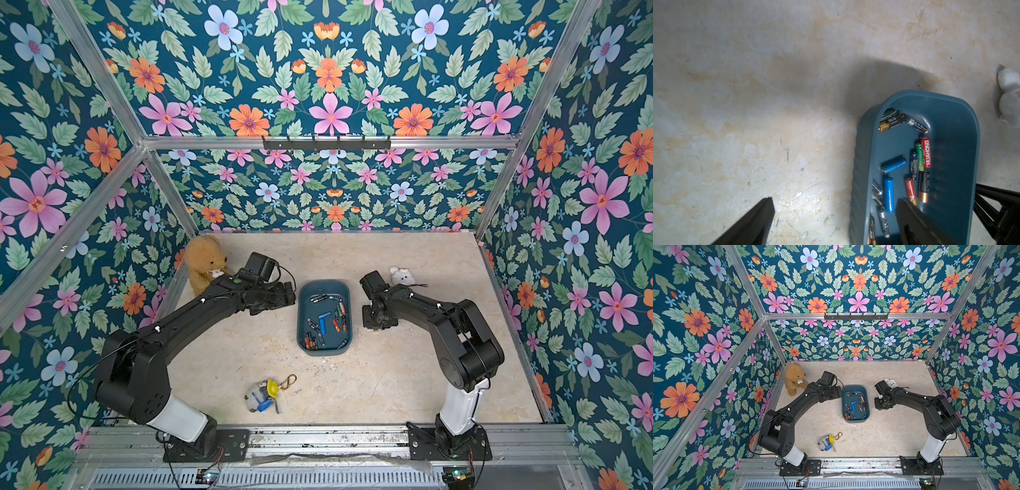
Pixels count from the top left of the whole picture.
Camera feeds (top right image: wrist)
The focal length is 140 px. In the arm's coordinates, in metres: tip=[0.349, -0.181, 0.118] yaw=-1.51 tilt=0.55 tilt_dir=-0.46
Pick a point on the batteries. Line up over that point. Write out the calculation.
Batteries: pixel (889, 193)
Going straight down, the gripper lands at: (817, 164)
Offset right in the image ~ 0.106 m
Offset up in the image ~ -0.048 m
Image right, in the arm's axes = (cos(yaw), sin(yaw)) = (cos(-1.51), sin(-1.51)) = (0.061, -0.998)
Image up, in the arm's axes = (-sin(yaw), cos(yaw)) = (0.998, 0.061)
Move = offset right * image right + offset up * image up = 0.106 * (0.061, -0.998) + (-0.048) * (0.998, 0.061) = (-0.041, -0.109) m
New position = tip + move = (0.349, -0.181) + (-0.041, -0.109) = (0.308, -0.290) m
Distance to move = sqrt((-0.041)**2 + (-0.109)**2) = 0.116 m
Lined up to begin with (within 0.02 m)? 0.116 >= 0.02, so no
